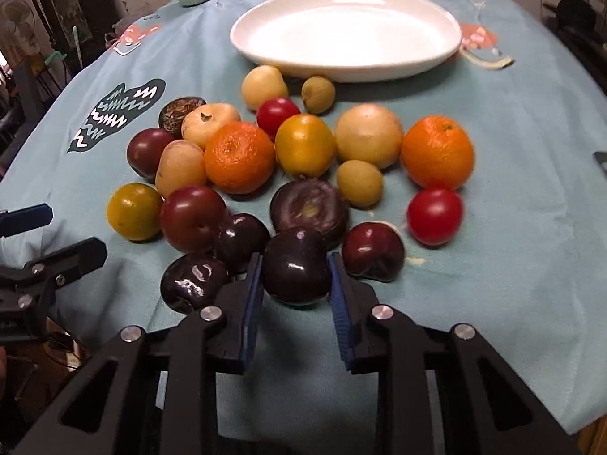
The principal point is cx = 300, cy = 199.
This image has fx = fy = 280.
(1) in camera coordinates (x forward, y left, z up), what is the position of the dark plum? use centimeters.
Solution: 10.4, 0.1, -2.9
